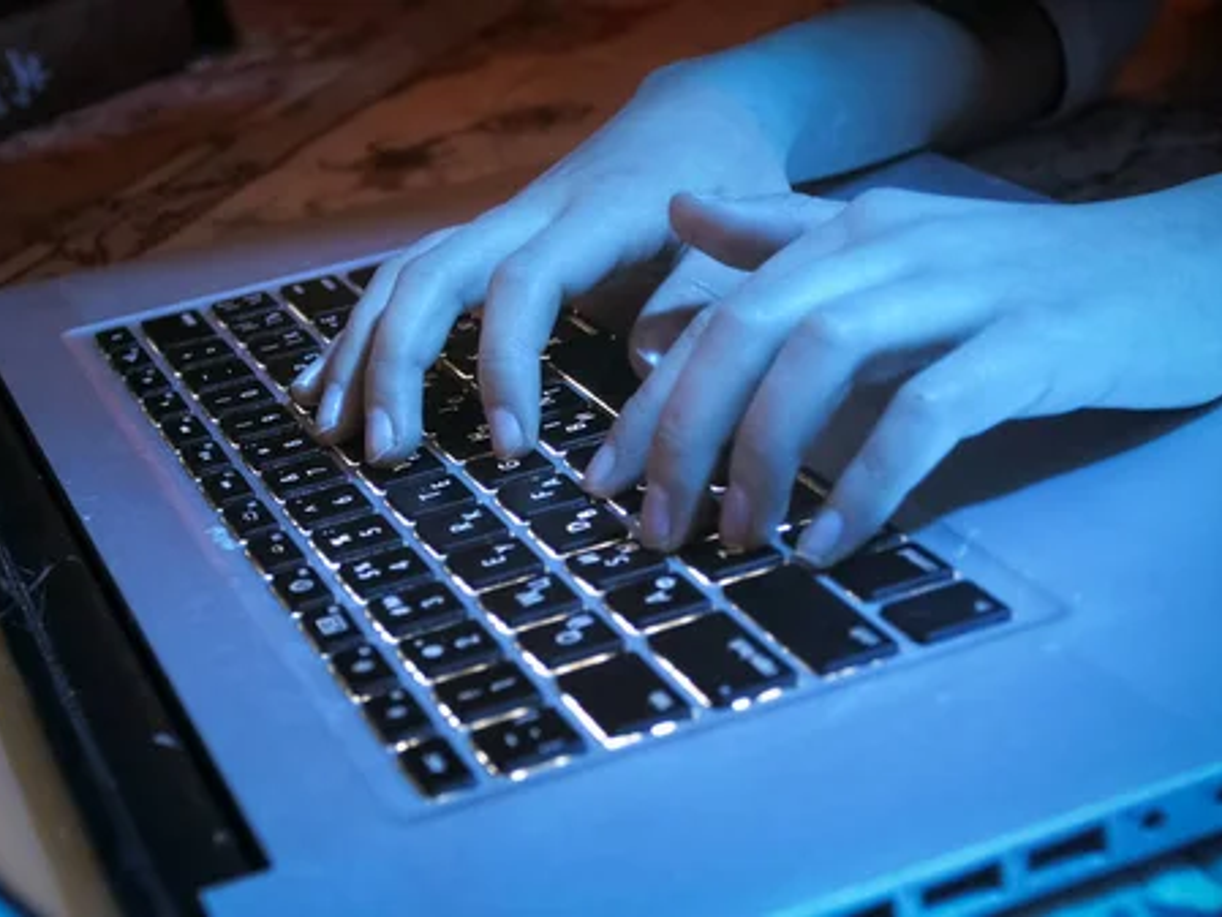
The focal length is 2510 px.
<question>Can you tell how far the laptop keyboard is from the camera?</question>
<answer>53.6 cm.</answer>
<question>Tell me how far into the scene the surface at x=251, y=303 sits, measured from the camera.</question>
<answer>69.2 cm.</answer>
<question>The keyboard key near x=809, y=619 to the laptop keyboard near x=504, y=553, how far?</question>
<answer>7.5 cm.</answer>
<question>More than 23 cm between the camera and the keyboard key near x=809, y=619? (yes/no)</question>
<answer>Yes.</answer>
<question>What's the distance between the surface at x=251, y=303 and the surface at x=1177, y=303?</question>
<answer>26.5 cm.</answer>
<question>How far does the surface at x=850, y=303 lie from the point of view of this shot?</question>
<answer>52.1 cm.</answer>
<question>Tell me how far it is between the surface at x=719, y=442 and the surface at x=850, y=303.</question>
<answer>4.0 cm.</answer>
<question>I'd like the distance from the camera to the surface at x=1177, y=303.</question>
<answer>54.0 cm.</answer>
